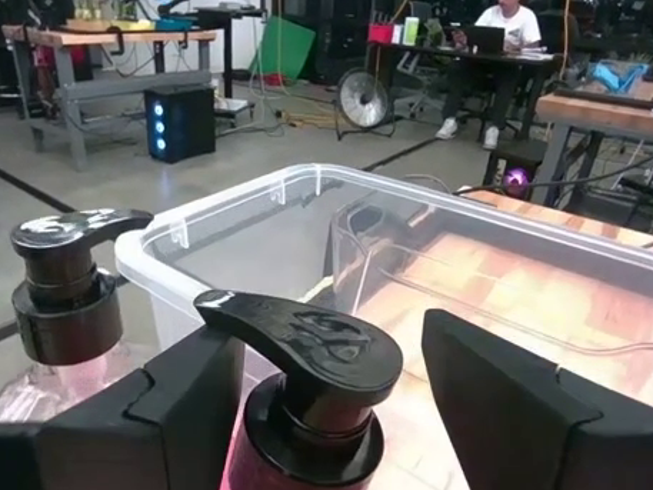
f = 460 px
Query: The surface at x=443, y=136 is how far from the camera?
A) 402 cm
B) 197 cm
Result: A
Query: Guess how far the surface at x=475, y=335 is from the lens.
A) 24 cm
B) 38 cm
C) 15 cm
D) 9 cm
Result: D
Query: Estimate depth: the surface at x=49, y=186.
A) 525 cm
B) 135 cm
C) 266 cm
Result: C
Query: What depth would a depth sensor at the camera report for the surface at x=633, y=222?
A) 519 cm
B) 237 cm
Result: B
Query: How much distance lies between the surface at x=530, y=263 and the surface at x=49, y=186, point to point?
A) 580 cm
B) 299 cm
C) 1123 cm
D) 155 cm
Result: B
Query: Are the camera and the surface at x=530, y=263 separated by more than 39 cm?
A) No
B) Yes
Result: A
Query: Pick the farther one: the surface at x=296, y=25 or the surface at x=603, y=257.
A) the surface at x=603, y=257
B) the surface at x=296, y=25
Result: B
